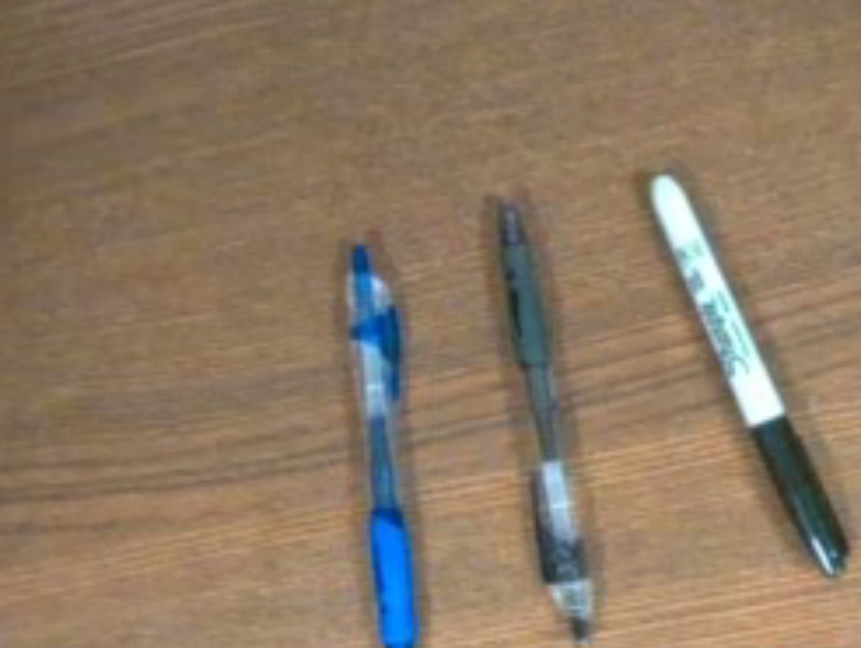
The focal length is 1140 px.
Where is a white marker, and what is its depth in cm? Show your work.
Location: (789, 464)
Opposite edges: (658, 181), (838, 572)
Apparent size = √((838 - 658)² + (572 - 181)²) = 430 px
True size ≈ 13.5 cm
Depth = focal length · true size / apparent size = 1140 · 13.5 / 430 = 35.8 cm
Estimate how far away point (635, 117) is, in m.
0.388
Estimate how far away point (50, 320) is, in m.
0.400
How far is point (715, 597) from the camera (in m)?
0.351
